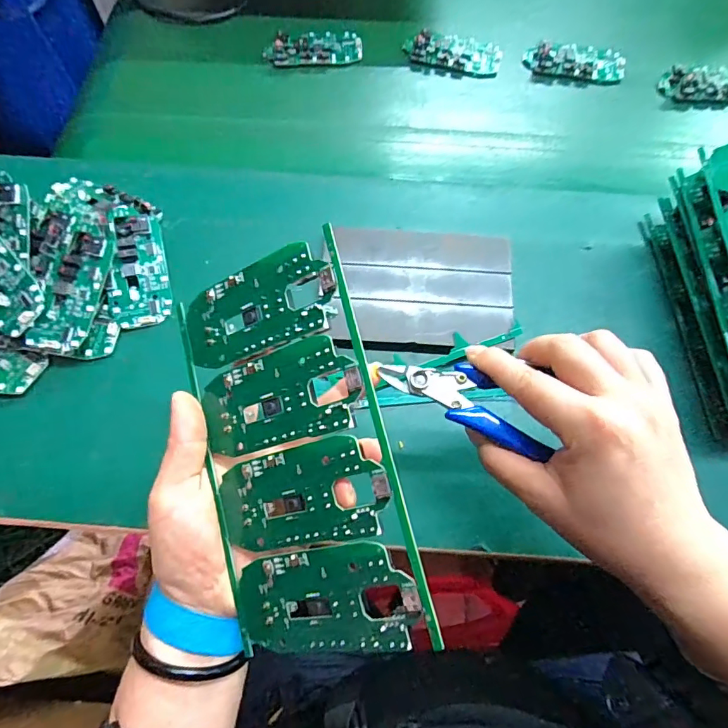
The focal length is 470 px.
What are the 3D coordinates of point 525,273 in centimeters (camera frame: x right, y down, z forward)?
(12.7, -7.1, 36.9)

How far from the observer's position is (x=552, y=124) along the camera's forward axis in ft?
1.456

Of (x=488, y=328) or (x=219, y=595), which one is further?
(x=488, y=328)

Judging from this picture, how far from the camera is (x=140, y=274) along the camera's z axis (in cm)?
36.1

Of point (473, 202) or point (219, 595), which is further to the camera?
point (473, 202)

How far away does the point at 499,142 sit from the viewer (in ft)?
1.419

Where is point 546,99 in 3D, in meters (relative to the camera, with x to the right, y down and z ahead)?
(0.179, -0.261, 0.461)

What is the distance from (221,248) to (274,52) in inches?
8.96

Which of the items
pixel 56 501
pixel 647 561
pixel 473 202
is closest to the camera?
pixel 647 561

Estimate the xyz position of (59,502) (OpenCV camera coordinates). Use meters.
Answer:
(-0.204, 0.093, 0.313)

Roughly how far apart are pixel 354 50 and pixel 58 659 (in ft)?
2.377

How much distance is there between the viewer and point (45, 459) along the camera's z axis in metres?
0.319

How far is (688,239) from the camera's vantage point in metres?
0.348

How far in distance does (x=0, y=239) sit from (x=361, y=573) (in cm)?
33.3

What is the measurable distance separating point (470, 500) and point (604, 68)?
439mm

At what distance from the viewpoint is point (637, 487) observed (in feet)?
0.657

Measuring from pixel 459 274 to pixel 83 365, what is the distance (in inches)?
11.38

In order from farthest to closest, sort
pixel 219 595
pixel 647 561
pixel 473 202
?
pixel 473 202, pixel 219 595, pixel 647 561

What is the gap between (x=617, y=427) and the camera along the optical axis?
0.203 metres

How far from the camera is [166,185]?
1.355 feet

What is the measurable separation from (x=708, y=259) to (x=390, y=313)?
0.229m

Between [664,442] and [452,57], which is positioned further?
[452,57]

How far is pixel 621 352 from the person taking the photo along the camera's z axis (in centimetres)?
23.2
